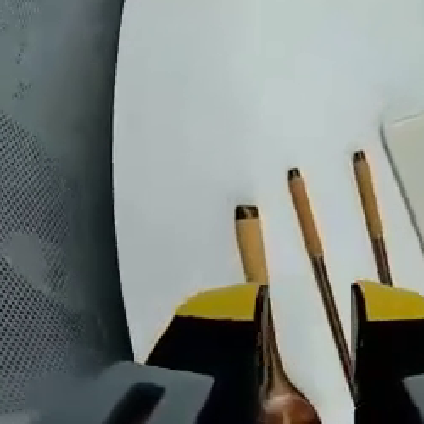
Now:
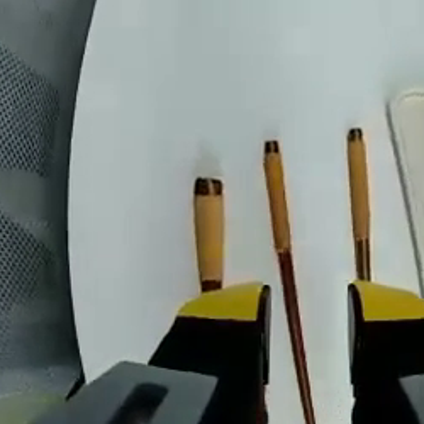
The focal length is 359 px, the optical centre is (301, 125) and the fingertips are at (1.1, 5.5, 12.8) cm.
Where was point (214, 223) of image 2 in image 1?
[255, 241]
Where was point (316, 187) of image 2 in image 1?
[334, 202]
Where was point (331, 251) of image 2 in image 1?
[354, 254]
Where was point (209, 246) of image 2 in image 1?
[253, 262]
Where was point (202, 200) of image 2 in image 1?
[242, 224]
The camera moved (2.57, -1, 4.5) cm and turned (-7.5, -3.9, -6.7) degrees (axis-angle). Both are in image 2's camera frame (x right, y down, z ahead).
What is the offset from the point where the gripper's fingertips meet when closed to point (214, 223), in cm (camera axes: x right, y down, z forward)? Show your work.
In image 1: (255, 241)
Lens distortion: small
Corrected for the turn = (255, 241) rotated by (7.5, 3.9, 6.7) degrees = (271, 186)
Shift in x = 271 - 214 = 57 px
Pixels from centre = 271 - 301 = -30 px
Depth = (focal length * move right - pixels from centre * move ahead) / shift = (359 * 2.57 - (-30) * 4.5) / 57 = (922.63 - (-135)) / 57 = 1057.63 / 57 = 18.6 cm
Right of the camera: about -4.7 cm
Down from the camera: about 5.3 cm
From the fingertips = (right, down, depth) - fingertips = (-4.7, 5.3, 18.6) - (1.1, 5.5, 12.8) = (-5.8, -0.2, 5.8) cm
Between the fingers? no
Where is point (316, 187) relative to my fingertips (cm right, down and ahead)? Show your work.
In image 1: (334, 202)
Lens distortion: small
Corrected for the turn = (334, 202) rotated by (7.5, 3.9, 6.7) degrees = (351, 159)
Shift in x = 351 - 316 = 35 px
Pixels from centre = 351 - 301 = 50 px
Depth = (focal length * move right - pixels from centre * move ahead) / shift = (359 * 2.57 - 50 * 4.5) / 35 = (922.63 - 225) / 35 = 697.63 / 35 = 19.9 cm
Right of the camera = (x - centre x) * depth / focal length = (316 - 301) * 19.9 / 359 = 0.8 cm
Down from the camera = (y - centre y) * depth / focal length = (187 - 125) * 19.9 / 359 = 3.4 cm
From the fingertips = (right, down, depth) - fingertips = (0.8, 3.4, 19.9) - (1.1, 5.5, 12.8) = (-0.3, -2.1, 7.1) cm
Between the fingers? no
